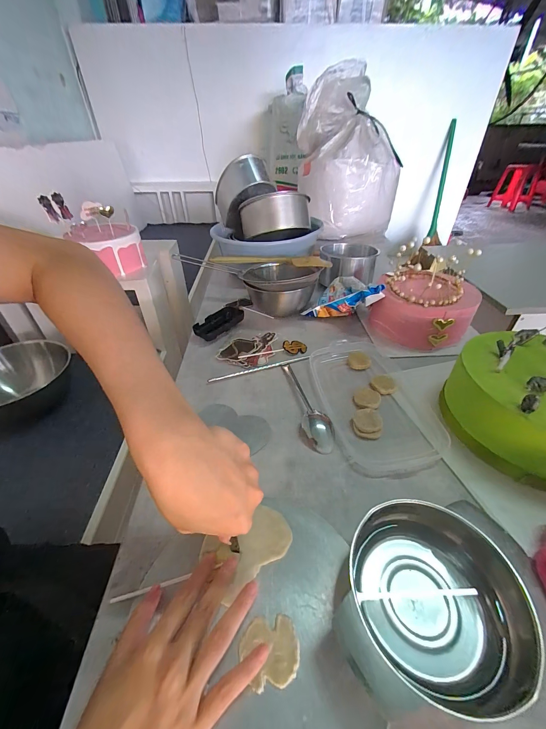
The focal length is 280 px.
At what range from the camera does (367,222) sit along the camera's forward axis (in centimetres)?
104.1

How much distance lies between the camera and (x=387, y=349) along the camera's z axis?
515 millimetres

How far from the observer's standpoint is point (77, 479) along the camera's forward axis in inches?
22.60

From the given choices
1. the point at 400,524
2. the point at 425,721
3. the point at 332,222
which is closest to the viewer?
the point at 425,721

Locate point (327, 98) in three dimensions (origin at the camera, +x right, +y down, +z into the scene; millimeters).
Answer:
(181, -890, 954)

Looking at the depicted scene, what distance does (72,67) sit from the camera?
182.6 centimetres

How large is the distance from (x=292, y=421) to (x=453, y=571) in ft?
0.729

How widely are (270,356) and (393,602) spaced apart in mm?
361

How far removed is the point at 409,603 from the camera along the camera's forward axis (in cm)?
23.9

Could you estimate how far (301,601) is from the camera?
0.810 ft

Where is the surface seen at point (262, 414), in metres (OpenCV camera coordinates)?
(-0.015, 0.072, 0.408)

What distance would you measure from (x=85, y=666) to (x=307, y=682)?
6.82 inches

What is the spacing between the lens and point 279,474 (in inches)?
13.31

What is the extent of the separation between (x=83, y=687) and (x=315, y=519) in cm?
22.1

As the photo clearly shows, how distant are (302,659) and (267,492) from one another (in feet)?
0.440

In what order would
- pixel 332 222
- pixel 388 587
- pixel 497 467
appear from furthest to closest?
pixel 332 222 > pixel 497 467 > pixel 388 587

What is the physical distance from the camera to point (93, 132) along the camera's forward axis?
1.908 m

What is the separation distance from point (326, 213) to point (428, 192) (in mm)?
1636

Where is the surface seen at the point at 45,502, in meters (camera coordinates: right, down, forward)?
(-0.432, 0.262, 0.540)

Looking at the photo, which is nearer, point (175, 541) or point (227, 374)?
point (175, 541)

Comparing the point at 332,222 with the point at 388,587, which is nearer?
the point at 388,587

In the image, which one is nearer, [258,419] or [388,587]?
[388,587]

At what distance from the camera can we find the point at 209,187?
193.6 cm
